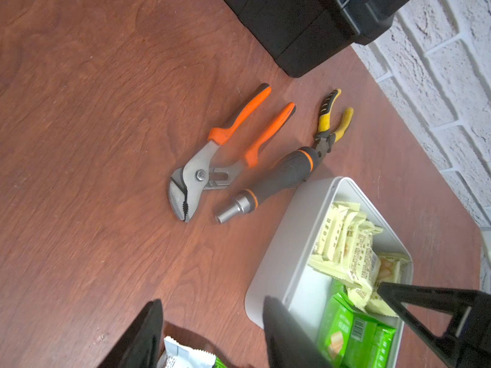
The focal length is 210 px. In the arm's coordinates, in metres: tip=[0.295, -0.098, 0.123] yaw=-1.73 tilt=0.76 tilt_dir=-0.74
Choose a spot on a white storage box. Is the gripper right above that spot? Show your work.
White storage box: pixel (285, 279)
Going straight down, the gripper lands at: (161, 261)
Offset right in the image ≈ 0.110 m
Offset up in the image ≈ -0.019 m
Image right, in the arm's axes = (cos(yaw), sin(yaw)) = (cos(-1.73), sin(-1.73)) = (-0.159, -0.987)
Image up, in the arm's axes = (-sin(yaw), cos(yaw)) = (0.987, -0.159)
Move = offset right · image right + offset up · image up = 0.110 · (-0.159, -0.987) + (-0.019) · (0.987, -0.159) = (-0.036, -0.106) m
Target = tip + move = (0.295, -0.098) + (-0.036, -0.106) = (0.259, -0.204) m
Length of the move = √((-0.036)² + (-0.106)²) = 0.112 m
Lined up (within 0.02 m)? 0.112 ≥ 0.02, so no
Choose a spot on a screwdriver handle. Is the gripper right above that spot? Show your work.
Screwdriver handle: pixel (297, 164)
Going straight down, the gripper lands at: (161, 261)
Offset right in the image ≈ 0.148 m
Offset up in the image ≈ 0.096 m
Image right, in the arm's axes = (cos(yaw), sin(yaw)) = (cos(-1.73), sin(-1.73)) = (-0.159, -0.987)
Image up, in the arm's axes = (-sin(yaw), cos(yaw)) = (0.987, -0.159)
Move = offset right · image right + offset up · image up = 0.148 · (-0.159, -0.987) + 0.096 · (0.987, -0.159) = (0.071, -0.161) m
Target = tip + move = (0.295, -0.098) + (0.071, -0.161) = (0.366, -0.259) m
Length of the move = √(0.071² + (-0.161)²) = 0.176 m
Lined up (within 0.02 m)? 0.176 ≥ 0.02, so no
